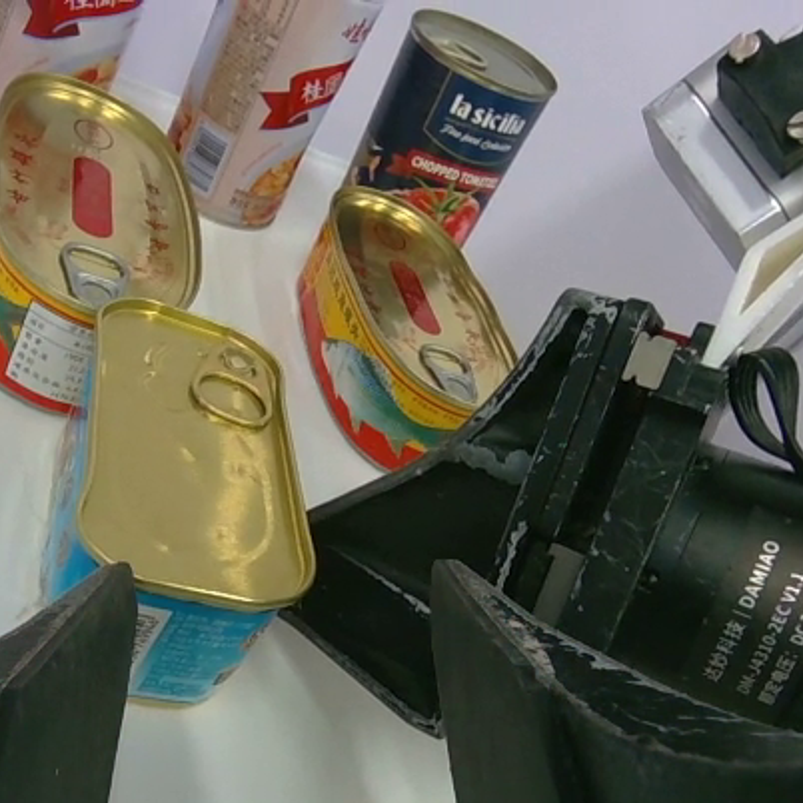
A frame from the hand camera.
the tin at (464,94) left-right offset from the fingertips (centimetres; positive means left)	-8.0
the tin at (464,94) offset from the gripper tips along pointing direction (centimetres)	26.4
